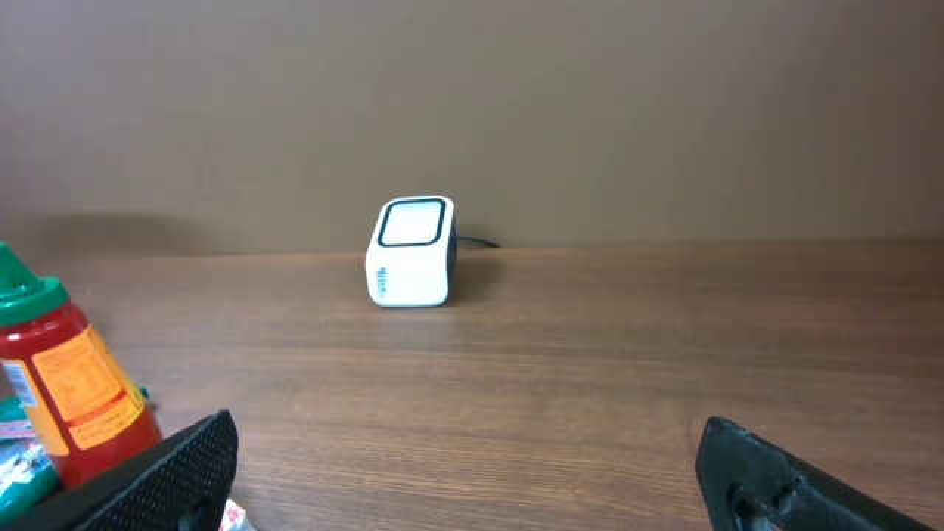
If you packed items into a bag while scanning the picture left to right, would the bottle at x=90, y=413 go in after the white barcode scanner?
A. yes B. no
B

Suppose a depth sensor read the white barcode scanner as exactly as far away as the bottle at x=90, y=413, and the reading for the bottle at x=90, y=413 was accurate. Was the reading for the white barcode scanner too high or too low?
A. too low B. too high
A

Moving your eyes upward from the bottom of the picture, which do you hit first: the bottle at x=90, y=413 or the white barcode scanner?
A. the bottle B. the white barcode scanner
A

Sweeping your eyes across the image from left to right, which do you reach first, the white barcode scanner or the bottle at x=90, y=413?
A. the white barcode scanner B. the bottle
B

